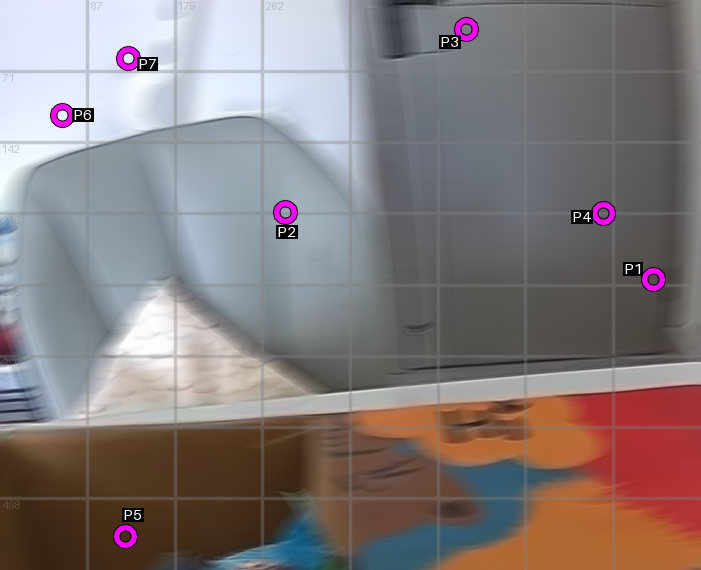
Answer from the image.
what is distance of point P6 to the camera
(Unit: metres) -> 1.83 m or so.
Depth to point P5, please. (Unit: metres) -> Around 0.31 m.
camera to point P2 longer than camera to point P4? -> no
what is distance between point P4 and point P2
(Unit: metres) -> It comes to 1.25 m.
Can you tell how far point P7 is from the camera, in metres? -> 1.78 m from the camera.
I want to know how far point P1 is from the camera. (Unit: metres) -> Somewhere near 1.96 m.
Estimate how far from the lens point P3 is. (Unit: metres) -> About 1.75 m.
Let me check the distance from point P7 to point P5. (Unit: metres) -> Approximately 1.70 m.
